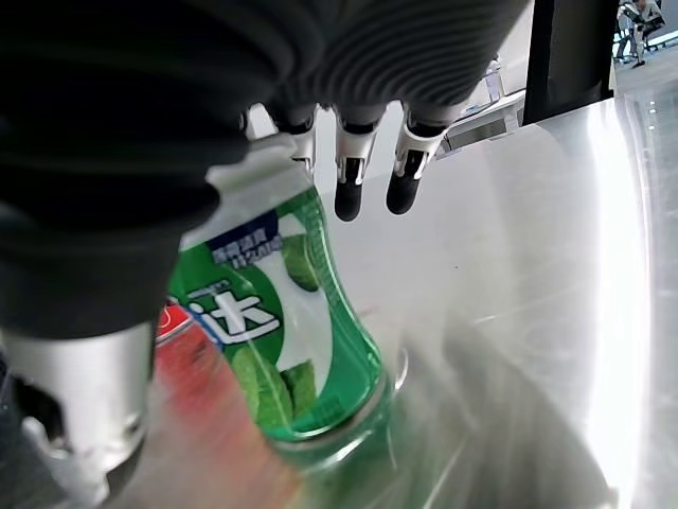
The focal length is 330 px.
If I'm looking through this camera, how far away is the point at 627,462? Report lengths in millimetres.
Approx. 122 millimetres.

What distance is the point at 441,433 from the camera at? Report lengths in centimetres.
Approx. 15.2 centimetres.

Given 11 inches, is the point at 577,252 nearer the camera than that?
Yes.

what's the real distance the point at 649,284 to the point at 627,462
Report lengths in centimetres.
Approx. 10.7 centimetres.

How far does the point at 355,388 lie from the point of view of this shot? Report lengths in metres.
Approx. 0.129 metres.

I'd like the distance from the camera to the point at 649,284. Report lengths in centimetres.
Approx. 17.9 centimetres.

